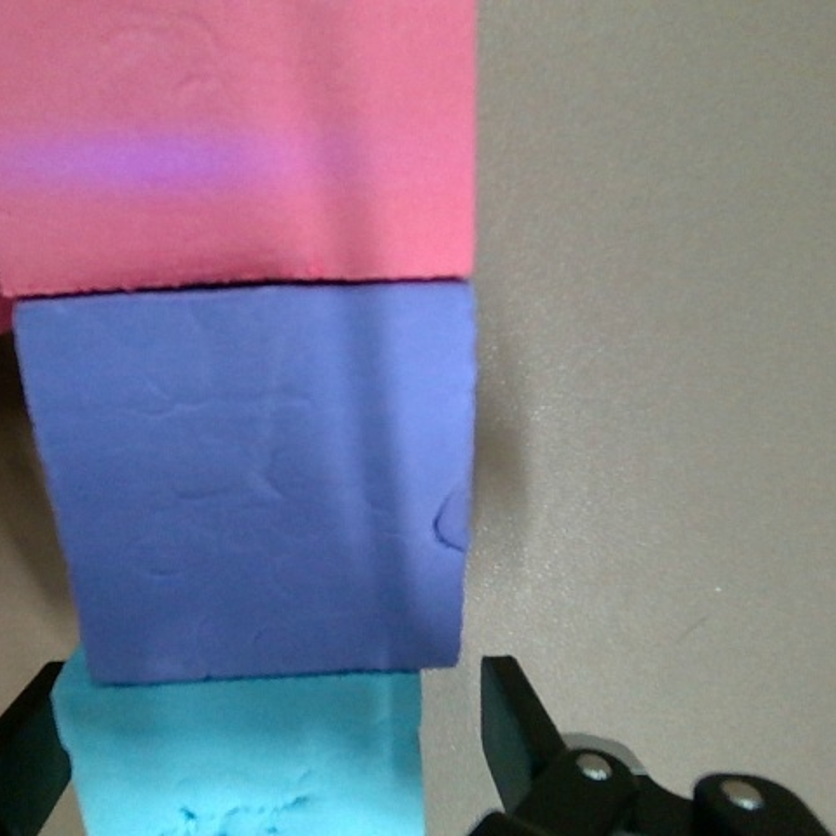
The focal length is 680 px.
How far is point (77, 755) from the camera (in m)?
0.108
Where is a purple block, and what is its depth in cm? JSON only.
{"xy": [255, 479], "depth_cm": 9.4}
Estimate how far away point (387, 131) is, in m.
0.081
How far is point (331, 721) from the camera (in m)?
0.106
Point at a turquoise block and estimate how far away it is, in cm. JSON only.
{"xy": [237, 756], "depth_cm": 10.8}
